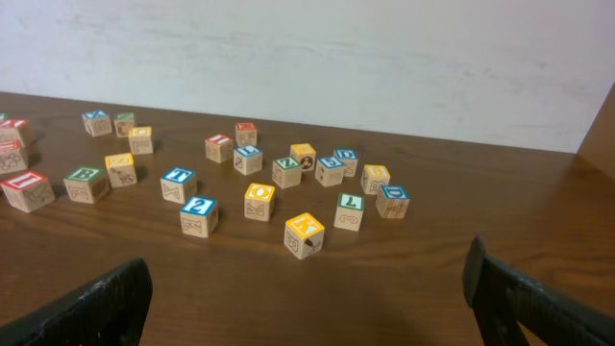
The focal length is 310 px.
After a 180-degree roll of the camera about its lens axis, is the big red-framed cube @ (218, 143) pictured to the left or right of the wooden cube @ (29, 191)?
left
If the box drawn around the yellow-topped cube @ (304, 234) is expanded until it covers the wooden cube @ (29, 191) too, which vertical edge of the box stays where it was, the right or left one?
right
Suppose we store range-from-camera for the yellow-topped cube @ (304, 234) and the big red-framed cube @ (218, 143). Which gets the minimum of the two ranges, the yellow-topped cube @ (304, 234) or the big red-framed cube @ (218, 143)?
the yellow-topped cube
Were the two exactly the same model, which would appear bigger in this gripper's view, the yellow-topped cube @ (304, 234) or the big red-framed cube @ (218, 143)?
the yellow-topped cube
